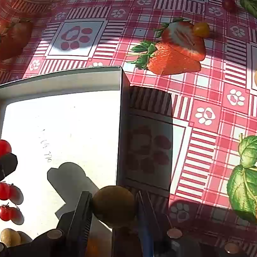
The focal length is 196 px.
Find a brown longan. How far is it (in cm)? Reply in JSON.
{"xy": [114, 206], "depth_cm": 10.5}
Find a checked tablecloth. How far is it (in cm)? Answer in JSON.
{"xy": [213, 128], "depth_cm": 16.6}
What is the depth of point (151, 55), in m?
0.194
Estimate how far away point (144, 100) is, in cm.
18.7
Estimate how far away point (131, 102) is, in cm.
19.2
